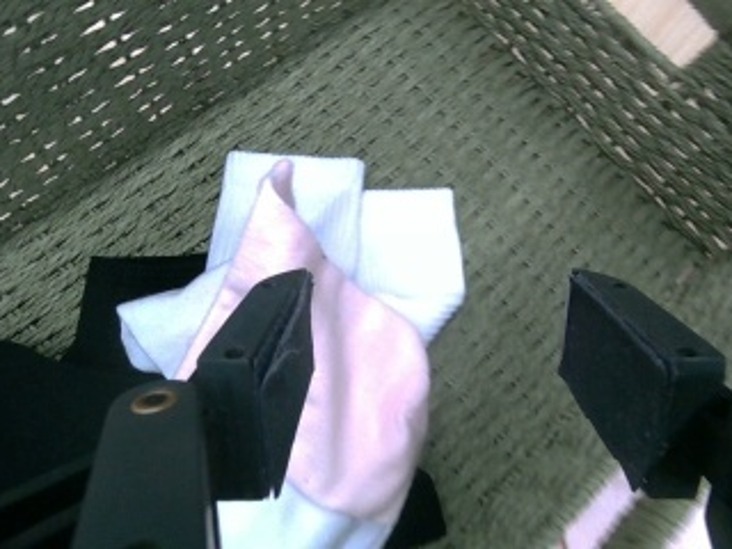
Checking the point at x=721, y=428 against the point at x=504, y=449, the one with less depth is the point at x=721, y=428.
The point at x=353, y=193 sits 248 millimetres from the camera.
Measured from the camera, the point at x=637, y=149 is 265 millimetres away.
